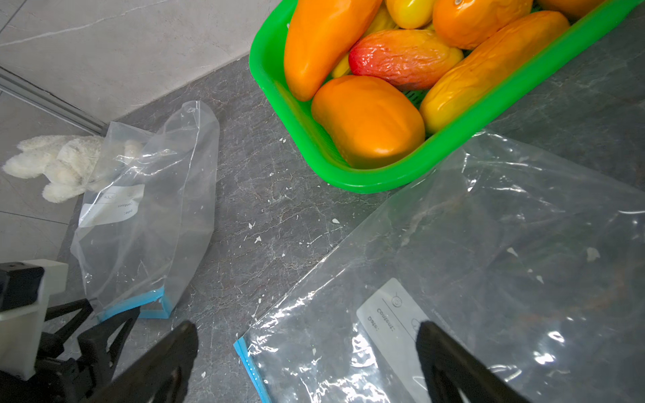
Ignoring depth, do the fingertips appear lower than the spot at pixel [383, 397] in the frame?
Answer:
No.
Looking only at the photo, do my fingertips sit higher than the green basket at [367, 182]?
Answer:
No.
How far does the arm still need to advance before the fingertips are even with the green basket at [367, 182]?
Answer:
0.094 m.
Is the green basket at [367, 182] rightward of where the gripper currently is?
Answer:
Yes.
